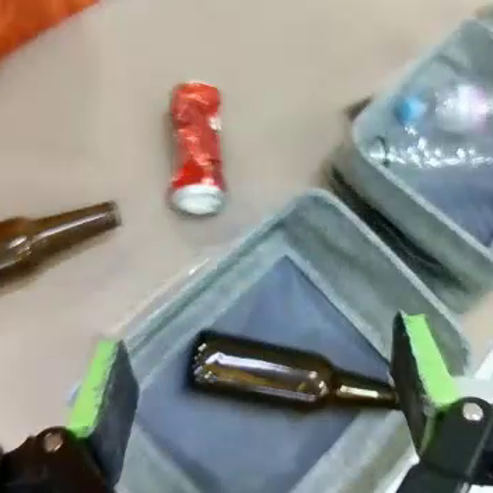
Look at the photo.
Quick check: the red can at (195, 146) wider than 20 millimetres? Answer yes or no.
yes
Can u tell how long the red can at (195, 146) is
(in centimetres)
13.4
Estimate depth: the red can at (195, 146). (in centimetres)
47.1
